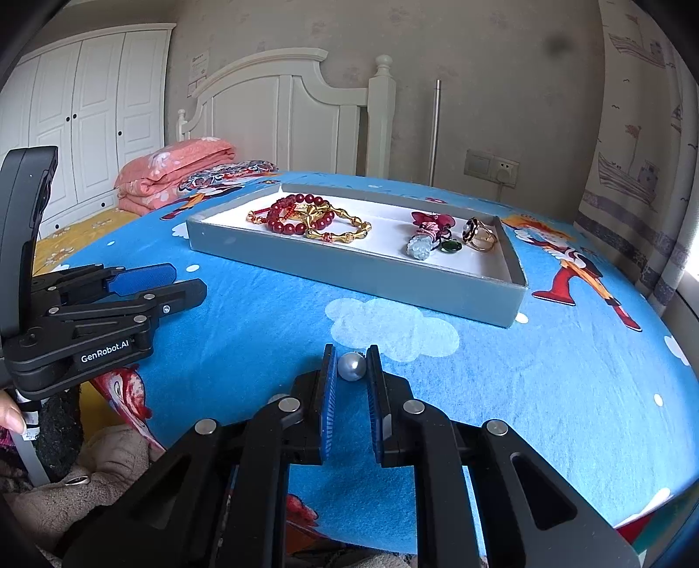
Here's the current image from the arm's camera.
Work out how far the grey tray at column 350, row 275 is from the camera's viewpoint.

That's 17.9 centimeters.

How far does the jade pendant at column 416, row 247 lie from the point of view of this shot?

Roughly 21.9 centimeters.

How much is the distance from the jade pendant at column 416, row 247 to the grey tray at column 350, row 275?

About 7.3 centimeters apart.

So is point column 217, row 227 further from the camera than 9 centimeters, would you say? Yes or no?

Yes

